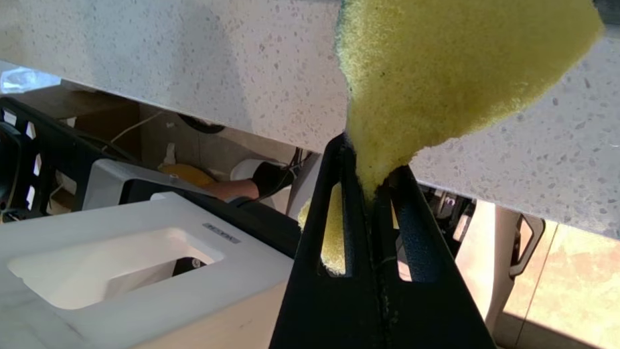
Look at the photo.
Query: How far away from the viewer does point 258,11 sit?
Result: 27.7 cm
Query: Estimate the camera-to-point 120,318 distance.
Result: 23.9 cm
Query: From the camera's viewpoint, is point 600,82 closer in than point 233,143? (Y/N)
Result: Y
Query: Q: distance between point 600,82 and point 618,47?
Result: 1.6 cm
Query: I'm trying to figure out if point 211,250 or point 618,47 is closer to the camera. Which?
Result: point 618,47
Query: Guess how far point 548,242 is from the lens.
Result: 110.1 cm
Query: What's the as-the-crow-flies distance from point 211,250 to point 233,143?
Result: 113.8 cm
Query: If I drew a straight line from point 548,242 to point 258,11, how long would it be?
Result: 108.3 cm
